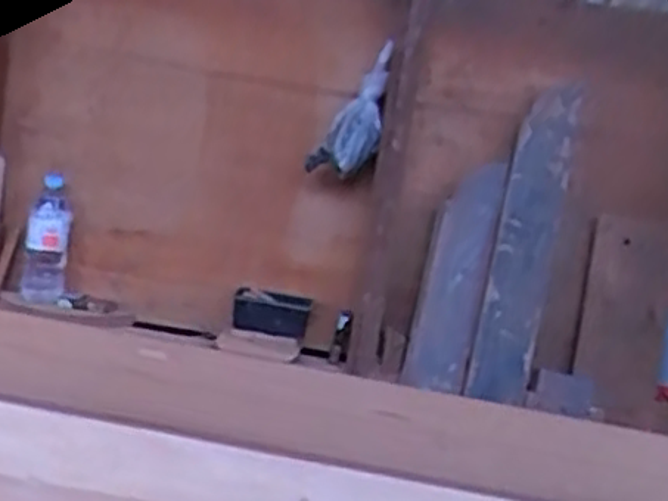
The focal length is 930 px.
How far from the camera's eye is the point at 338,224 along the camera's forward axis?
1.561 metres

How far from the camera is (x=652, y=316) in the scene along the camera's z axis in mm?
1593

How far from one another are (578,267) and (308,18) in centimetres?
64.0

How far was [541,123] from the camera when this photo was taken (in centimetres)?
152.3

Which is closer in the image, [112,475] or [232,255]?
[112,475]

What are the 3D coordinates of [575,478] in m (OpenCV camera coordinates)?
(0.270, 0.255, 1.050)

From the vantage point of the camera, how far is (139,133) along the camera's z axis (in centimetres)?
159.3

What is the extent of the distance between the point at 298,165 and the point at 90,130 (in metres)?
0.369

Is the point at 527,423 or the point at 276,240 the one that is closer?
the point at 527,423

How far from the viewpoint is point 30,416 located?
102.8cm

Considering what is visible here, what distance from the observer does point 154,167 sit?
160.0cm

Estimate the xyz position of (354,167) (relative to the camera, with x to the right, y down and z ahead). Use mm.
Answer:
(33, -134, 1493)

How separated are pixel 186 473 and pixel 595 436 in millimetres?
469

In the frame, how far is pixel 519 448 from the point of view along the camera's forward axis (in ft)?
3.460

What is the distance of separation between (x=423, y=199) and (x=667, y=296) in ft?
1.440

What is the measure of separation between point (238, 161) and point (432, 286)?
0.393m

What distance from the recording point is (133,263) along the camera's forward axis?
1.612 m

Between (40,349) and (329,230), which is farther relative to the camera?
(329,230)

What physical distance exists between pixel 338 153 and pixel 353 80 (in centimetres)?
12.1

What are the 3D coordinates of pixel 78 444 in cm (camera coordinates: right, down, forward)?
(-28.9, 22.0, 103.8)

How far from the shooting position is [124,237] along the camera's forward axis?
1.609 meters
